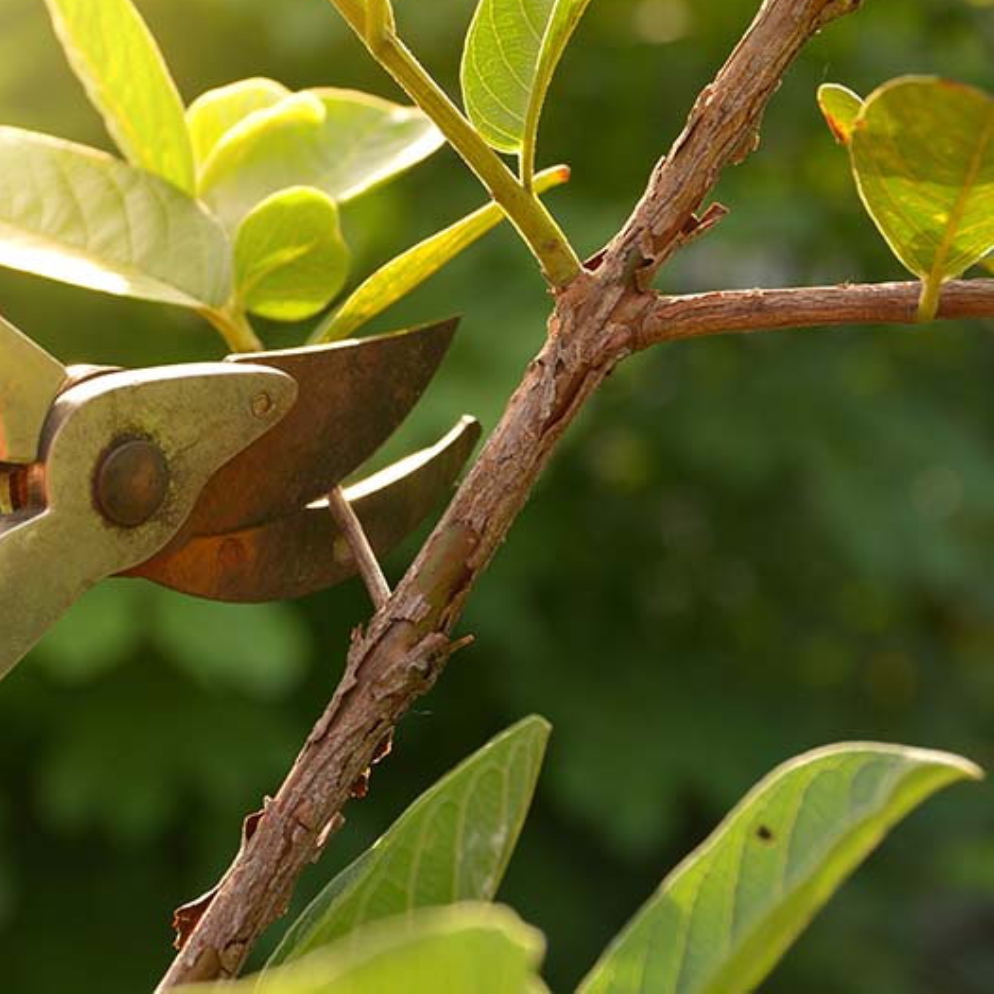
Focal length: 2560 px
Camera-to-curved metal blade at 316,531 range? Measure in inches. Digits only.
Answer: 14.3
